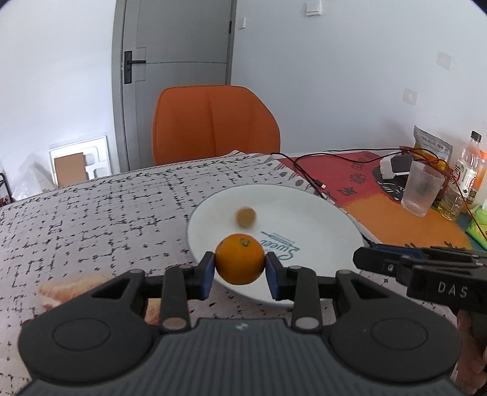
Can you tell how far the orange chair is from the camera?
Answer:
0.747 metres
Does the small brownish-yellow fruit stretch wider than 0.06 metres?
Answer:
No
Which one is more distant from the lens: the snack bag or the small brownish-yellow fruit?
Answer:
The snack bag
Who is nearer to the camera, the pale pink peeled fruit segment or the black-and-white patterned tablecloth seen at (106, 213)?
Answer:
The pale pink peeled fruit segment
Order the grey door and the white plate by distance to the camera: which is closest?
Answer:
The white plate
